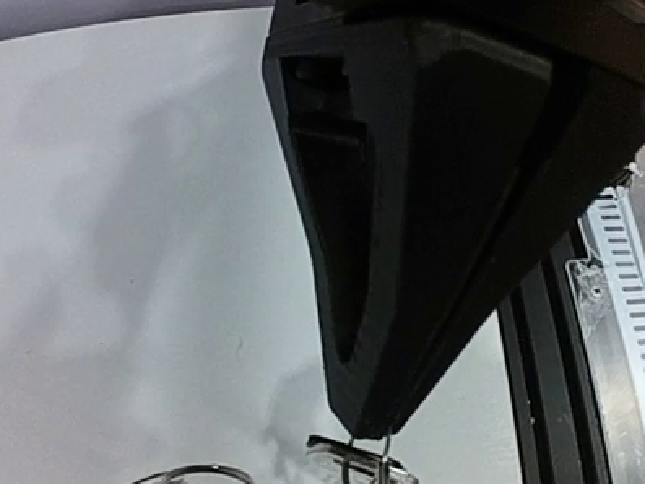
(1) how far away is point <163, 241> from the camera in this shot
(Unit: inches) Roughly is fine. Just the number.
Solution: 16
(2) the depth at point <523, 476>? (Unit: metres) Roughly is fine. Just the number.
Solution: 0.31
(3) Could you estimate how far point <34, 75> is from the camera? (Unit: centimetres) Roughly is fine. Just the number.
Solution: 56
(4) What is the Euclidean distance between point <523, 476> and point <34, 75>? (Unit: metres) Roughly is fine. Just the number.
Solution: 0.61
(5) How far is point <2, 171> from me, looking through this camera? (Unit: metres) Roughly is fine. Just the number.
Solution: 0.47
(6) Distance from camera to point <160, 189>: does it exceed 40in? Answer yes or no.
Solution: No
